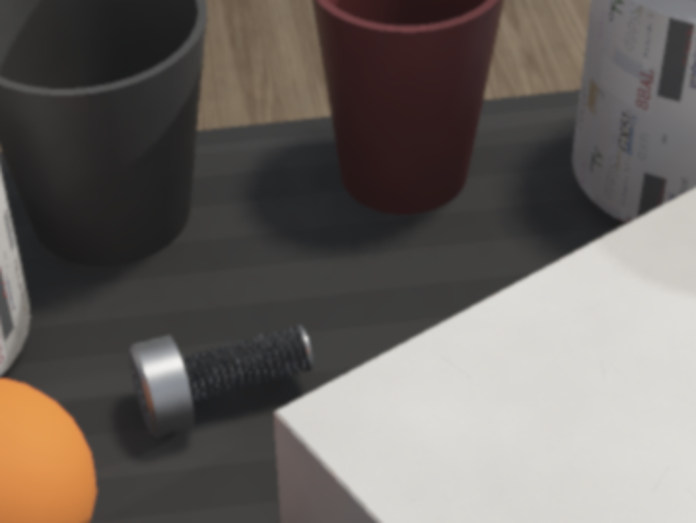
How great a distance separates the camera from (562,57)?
81.21 inches

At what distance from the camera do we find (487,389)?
445 millimetres

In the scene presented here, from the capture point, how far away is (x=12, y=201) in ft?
1.943

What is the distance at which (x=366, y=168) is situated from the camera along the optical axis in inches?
22.47

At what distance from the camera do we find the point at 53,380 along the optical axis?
1.718ft

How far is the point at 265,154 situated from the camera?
610 mm

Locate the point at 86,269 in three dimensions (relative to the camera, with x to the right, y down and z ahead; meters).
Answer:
(-0.094, 0.003, 0.564)

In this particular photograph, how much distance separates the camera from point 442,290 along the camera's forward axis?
55.3 centimetres

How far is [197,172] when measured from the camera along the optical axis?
0.603 meters

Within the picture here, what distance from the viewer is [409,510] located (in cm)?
41.3

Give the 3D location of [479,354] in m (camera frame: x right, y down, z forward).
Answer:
(0.037, 0.027, 0.455)

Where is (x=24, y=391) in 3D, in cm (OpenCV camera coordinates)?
(-9.2, 3.7, 44.6)
